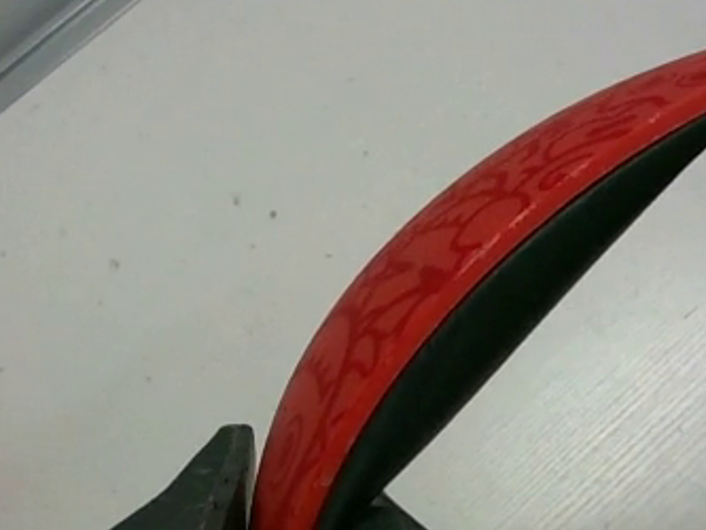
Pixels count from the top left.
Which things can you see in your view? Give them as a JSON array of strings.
["curved glossy red band with a black underside", "dark gripper fingers", "pale speckled surface", "grey strip in the top left corner"]
Between the surface at (x=662, y=160) and the surface at (x=486, y=1), what's closest to the camera?
surface at (x=662, y=160)
the headband at (x=482, y=238) further than 0.15 m from cam
Return a boolean.
False
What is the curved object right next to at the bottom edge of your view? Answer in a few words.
Dark gripper fingers
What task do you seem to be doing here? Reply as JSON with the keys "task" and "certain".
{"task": "grasping or handling a curved band-like object over a pale surface", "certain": false}
